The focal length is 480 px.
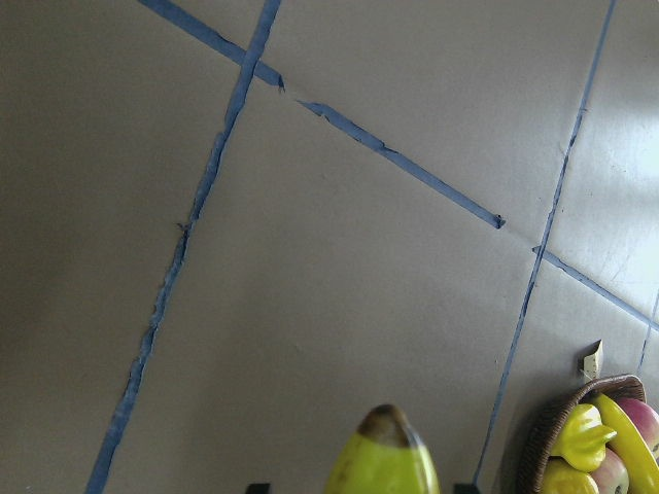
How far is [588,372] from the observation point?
2.087 feet

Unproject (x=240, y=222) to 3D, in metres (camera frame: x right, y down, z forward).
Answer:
(-0.057, -0.017, 0.306)

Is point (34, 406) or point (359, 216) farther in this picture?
point (359, 216)

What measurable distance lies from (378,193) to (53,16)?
235 mm

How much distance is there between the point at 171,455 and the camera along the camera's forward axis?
296 mm

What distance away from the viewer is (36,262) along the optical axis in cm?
23.9

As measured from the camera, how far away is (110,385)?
0.882 ft

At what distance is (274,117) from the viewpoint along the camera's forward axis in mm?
311

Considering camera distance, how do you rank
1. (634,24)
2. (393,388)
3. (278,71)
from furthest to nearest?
(634,24) > (393,388) > (278,71)

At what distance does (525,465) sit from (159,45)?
552mm

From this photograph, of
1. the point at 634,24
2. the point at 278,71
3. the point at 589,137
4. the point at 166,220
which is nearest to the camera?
the point at 166,220

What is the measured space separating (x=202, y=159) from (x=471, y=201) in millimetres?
265

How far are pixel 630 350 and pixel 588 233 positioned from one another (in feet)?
0.874

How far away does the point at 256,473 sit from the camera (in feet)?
1.109

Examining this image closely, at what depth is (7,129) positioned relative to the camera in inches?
8.87

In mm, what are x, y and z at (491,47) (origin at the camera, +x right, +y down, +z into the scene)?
(148, -186, 439)

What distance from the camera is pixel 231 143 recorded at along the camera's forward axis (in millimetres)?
295

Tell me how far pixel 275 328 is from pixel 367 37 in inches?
8.69

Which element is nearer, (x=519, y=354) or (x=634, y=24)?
(x=519, y=354)

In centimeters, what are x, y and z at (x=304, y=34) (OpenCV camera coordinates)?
(-1.7, -14.3, 31.8)

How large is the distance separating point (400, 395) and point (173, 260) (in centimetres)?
24.1

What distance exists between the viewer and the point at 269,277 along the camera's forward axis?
1.063 feet
